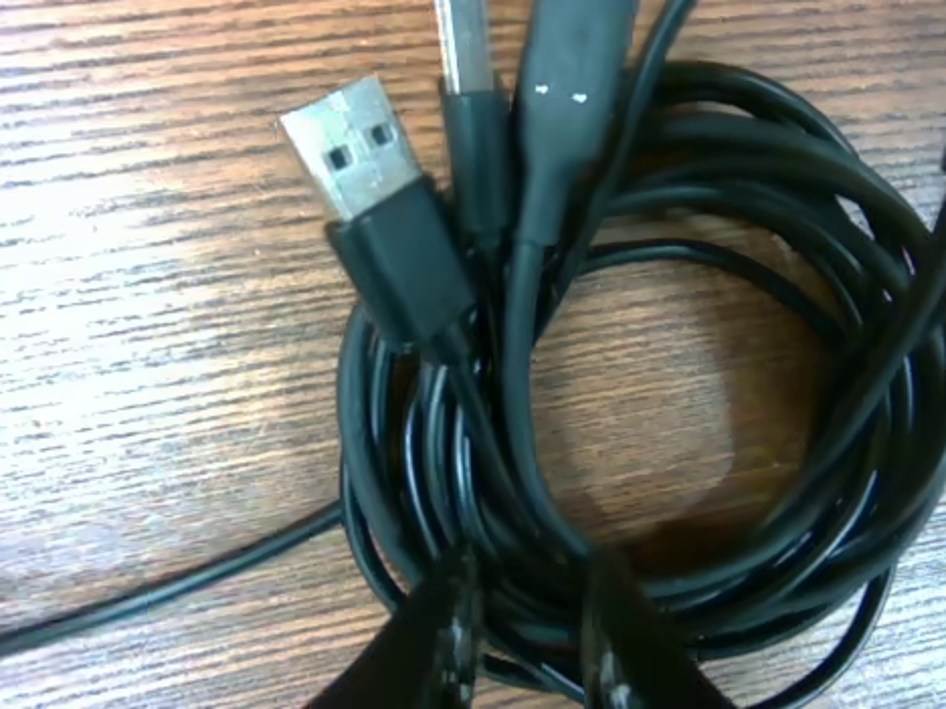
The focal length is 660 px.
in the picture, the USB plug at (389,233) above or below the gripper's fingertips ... Above
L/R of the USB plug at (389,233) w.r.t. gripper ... Left
